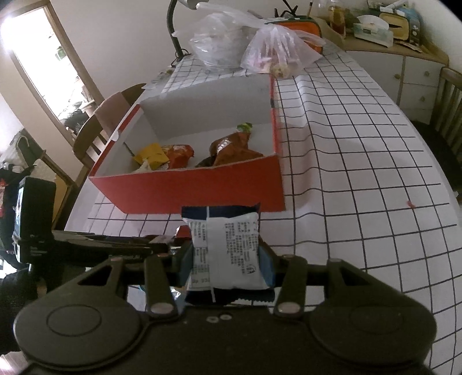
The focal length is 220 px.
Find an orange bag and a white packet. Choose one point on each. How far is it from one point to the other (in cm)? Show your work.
Orange bag: at (178, 154), depth ≈ 35.9 cm
White packet: at (227, 248), depth ≈ 13.3 cm
Gap in the image plane ≈ 13.5 cm
Depth gap = 35.9 − 13.3 = 22.6 cm
Total distance = √(gap in the image plane² + depth gap²) = √(13.5² + 22.6²) = 26.3 cm
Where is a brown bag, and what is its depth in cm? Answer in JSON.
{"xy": [231, 148], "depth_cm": 30.1}
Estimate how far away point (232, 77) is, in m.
0.335
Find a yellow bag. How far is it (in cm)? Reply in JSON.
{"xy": [152, 156], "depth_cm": 36.1}
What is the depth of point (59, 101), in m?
2.263
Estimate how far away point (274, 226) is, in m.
0.274
